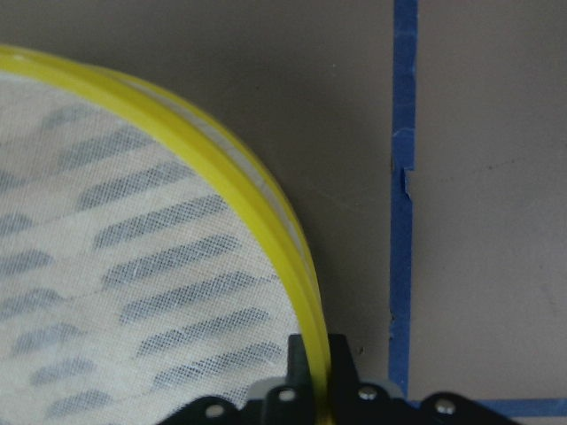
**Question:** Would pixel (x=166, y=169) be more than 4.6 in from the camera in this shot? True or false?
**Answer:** true

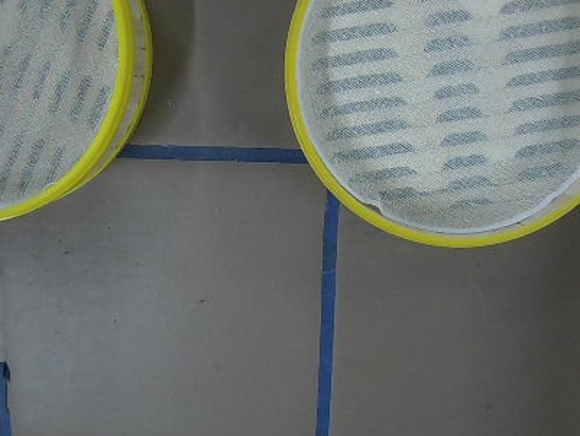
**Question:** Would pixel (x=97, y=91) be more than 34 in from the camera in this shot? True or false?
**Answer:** false

